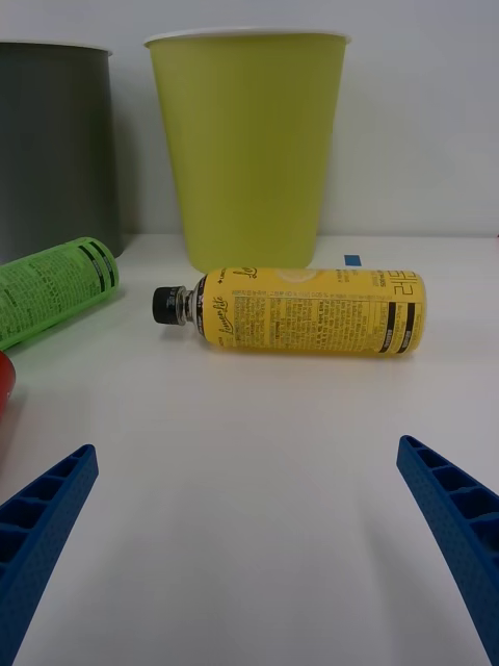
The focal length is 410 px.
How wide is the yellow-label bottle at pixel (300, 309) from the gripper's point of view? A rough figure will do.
Best guess: 7 cm.

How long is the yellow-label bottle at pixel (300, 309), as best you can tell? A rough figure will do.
Best guess, 20 cm.

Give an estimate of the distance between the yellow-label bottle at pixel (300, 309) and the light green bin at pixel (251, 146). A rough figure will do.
I get 18 cm.

